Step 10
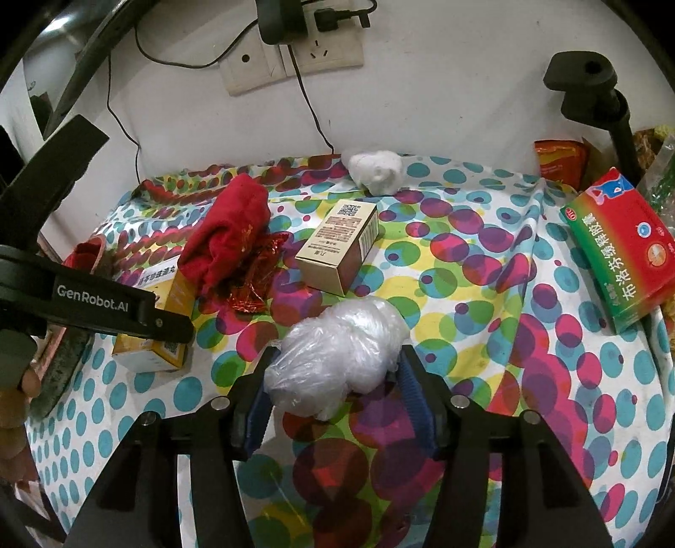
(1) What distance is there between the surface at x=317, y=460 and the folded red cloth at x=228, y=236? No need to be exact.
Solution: 13 cm.
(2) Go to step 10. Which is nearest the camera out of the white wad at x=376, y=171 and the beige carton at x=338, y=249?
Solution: The beige carton.
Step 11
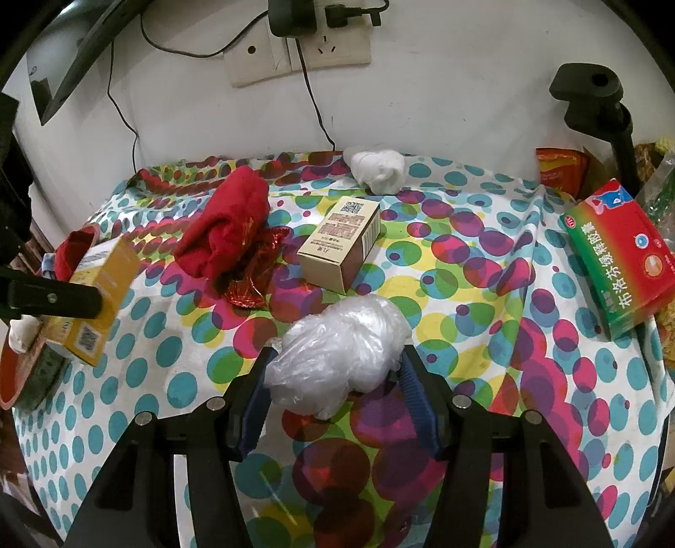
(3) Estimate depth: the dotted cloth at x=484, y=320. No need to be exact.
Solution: 13 cm.
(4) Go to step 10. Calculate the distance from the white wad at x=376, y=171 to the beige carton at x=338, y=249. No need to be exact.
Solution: 10 cm.
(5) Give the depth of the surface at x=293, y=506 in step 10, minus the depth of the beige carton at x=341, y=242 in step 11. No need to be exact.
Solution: -6 cm.
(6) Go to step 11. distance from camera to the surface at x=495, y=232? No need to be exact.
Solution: 18 cm.
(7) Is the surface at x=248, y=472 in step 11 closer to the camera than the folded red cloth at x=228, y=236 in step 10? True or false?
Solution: True.
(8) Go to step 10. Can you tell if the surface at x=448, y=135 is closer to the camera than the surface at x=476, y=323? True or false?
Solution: False.
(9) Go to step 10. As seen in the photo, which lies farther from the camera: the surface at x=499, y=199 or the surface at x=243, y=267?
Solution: The surface at x=499, y=199.
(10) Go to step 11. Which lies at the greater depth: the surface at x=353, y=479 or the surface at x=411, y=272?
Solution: The surface at x=411, y=272.
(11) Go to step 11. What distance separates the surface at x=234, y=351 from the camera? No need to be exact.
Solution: 14 cm.
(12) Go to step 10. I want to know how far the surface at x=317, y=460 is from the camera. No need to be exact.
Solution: 10 cm.
